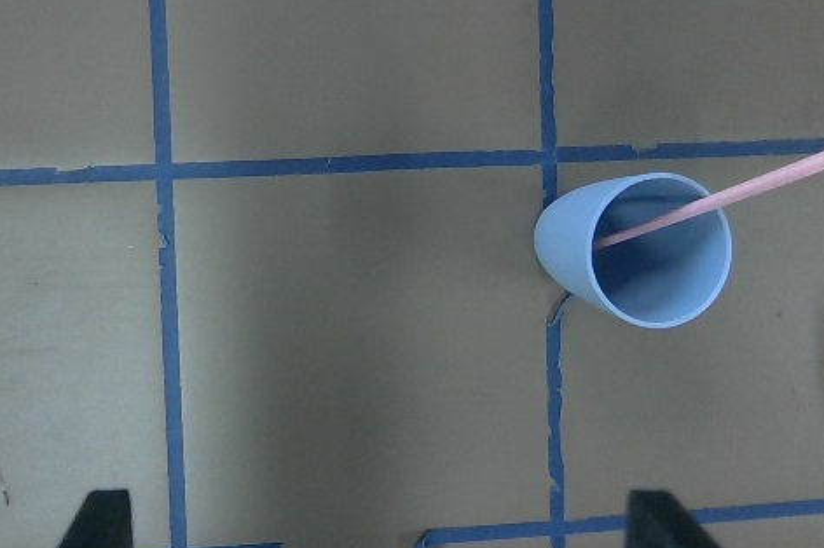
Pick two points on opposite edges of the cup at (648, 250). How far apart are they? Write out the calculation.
Real span ≈ 10.7 cm
Edge pixels: (536, 250), (730, 250)
Span in pixels = 730 - 536 = 194 px
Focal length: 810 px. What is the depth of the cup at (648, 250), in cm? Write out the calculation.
Depth = focal length · real span / span in pixels = 810 · 10.7 / 194 = 44.7 cm
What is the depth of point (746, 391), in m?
0.524
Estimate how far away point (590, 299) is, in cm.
42.3
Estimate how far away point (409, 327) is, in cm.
50.5
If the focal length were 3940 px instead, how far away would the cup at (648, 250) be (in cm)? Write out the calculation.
Depth = focal length · real span / span in pixels = 3940 · 10.7 / 194 = 217.3 cm
